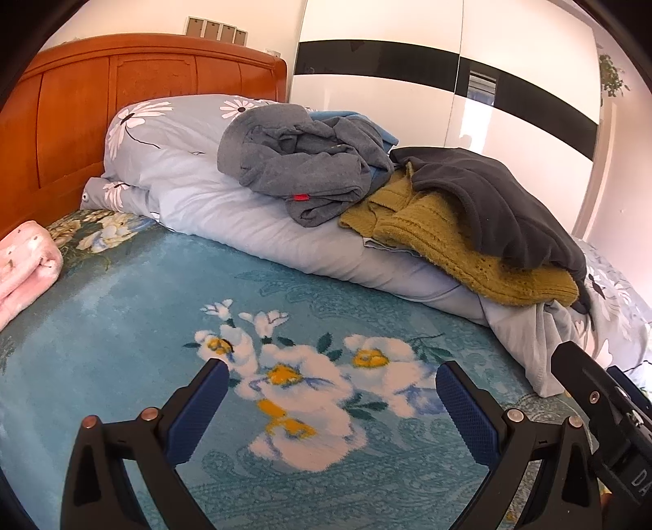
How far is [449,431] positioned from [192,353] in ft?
0.72

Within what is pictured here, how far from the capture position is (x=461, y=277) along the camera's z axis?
0.21 meters

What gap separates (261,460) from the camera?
0.418ft

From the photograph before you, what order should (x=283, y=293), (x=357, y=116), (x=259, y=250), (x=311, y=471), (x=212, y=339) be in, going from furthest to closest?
(x=357, y=116) → (x=259, y=250) → (x=283, y=293) → (x=212, y=339) → (x=311, y=471)

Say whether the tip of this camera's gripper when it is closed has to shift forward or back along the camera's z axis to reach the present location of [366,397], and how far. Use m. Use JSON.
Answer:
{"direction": "forward", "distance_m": 0.045}

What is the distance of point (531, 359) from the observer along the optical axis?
0.17 meters

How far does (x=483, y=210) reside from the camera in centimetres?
19.0

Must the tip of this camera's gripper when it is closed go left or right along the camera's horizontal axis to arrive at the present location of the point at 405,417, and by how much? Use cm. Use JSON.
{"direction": "right", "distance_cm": 5.6}

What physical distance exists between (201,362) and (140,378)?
6.0cm

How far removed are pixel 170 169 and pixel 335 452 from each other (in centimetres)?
47.4

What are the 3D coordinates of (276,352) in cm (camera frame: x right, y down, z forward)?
(-4.5, 5.7, 20.4)

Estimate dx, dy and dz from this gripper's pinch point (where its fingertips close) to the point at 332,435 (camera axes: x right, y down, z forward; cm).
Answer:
(0.2, 6.7, 1.9)

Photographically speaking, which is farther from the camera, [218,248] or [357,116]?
[357,116]

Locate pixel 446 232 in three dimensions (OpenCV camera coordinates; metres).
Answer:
(0.113, -0.052, 0.221)

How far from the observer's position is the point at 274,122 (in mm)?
314

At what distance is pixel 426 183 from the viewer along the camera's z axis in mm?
242

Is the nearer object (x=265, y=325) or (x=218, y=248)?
(x=265, y=325)

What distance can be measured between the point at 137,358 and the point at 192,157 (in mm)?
361

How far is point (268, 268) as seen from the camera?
0.997 feet

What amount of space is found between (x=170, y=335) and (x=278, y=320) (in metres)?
0.11

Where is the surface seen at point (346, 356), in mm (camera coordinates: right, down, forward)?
(14, 61, 207)

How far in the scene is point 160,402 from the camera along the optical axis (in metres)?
0.14

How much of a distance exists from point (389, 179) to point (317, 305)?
246mm

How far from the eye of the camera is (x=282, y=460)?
13.0cm

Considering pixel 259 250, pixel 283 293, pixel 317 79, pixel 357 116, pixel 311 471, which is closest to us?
pixel 311 471

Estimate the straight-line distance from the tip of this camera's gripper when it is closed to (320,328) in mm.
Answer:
102

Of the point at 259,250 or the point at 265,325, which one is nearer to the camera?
the point at 265,325
